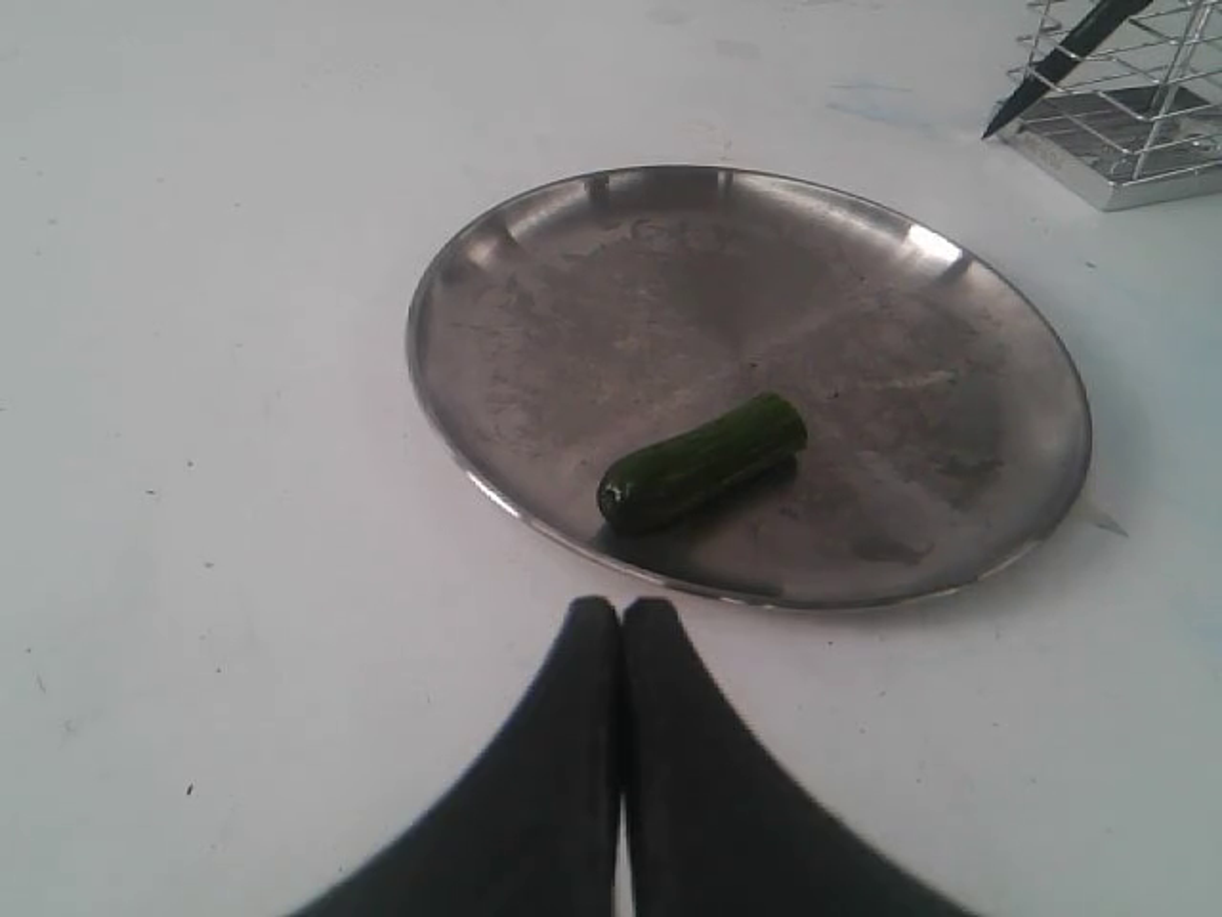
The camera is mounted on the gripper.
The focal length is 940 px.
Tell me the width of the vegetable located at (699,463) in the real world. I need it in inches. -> 1.0 in
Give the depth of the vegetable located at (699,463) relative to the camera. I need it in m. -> 0.313 m
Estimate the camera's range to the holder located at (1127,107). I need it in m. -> 0.593 m
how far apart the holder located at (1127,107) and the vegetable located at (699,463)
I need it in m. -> 0.455 m
